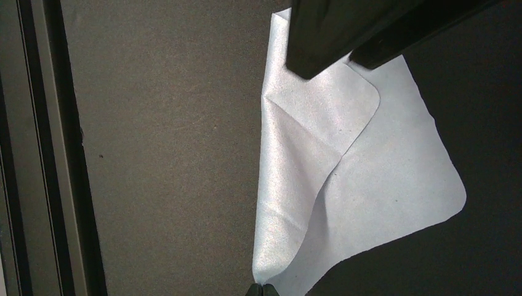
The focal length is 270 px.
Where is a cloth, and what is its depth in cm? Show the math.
Pixel: (361, 183)
Endpoints: (261, 151), (450, 161)
Span in the image = sqrt((450 - 261)**2 + (161 - 151)**2) = 189 px
True span ~ 9.9 cm
Depth = focal length * true span / span in the image = 270 * 9.9 / 189 = 14.1 cm
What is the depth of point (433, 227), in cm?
13.8
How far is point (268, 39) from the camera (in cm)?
14.9
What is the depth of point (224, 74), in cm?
15.3
